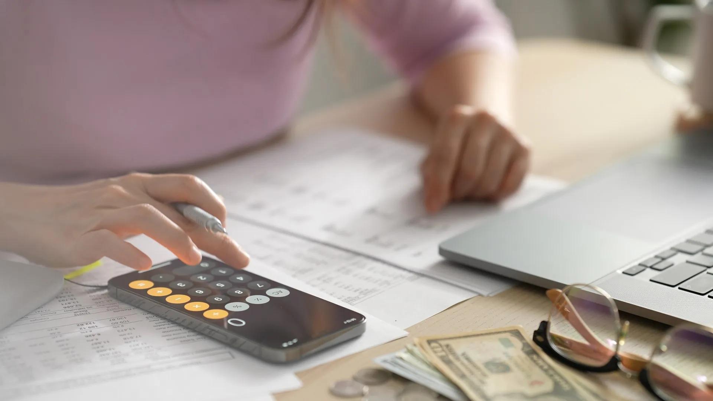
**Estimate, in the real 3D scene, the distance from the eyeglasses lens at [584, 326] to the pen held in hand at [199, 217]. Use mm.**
247

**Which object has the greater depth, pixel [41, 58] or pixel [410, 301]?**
pixel [41, 58]

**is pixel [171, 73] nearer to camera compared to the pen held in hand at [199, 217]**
no

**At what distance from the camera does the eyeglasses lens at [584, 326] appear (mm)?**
601

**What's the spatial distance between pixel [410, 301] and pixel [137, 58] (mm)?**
334

